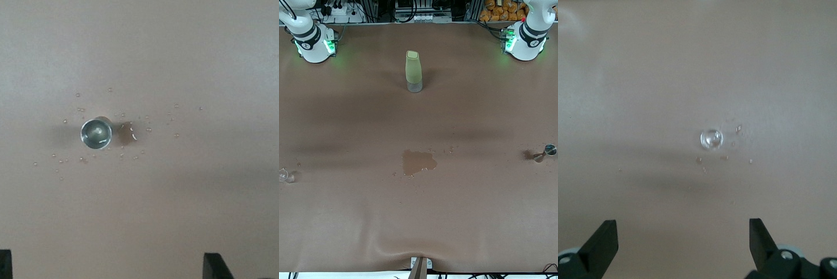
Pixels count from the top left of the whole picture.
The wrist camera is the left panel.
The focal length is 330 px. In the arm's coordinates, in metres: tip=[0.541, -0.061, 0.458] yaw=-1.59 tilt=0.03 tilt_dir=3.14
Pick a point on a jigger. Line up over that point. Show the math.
Jigger: pixel (96, 134)
Going straight down, the gripper lands at: (123, 150)
Error right in the picture ≈ -0.039 m
Error up in the picture ≈ 0.040 m
Picture right, in the arm's axes = (cos(yaw), sin(yaw)) = (cos(-1.59), sin(-1.59)) = (-0.019, -1.000)
Picture up, in the arm's axes = (-sin(yaw), cos(yaw)) = (1.000, -0.019)
Move = error right × picture right + error up × picture up = -0.039 × (-0.019, -1.000) + 0.040 × (1.000, -0.019) = (0.041, 0.038) m
Goal = tip + move = (0.541, -0.061) + (0.041, 0.038) = (0.582, -0.023) m
Length of the move = √(0.041² + 0.038²) = 0.056 m
Lined up already (within 0.02 m)? 0.056 ≥ 0.02, so no
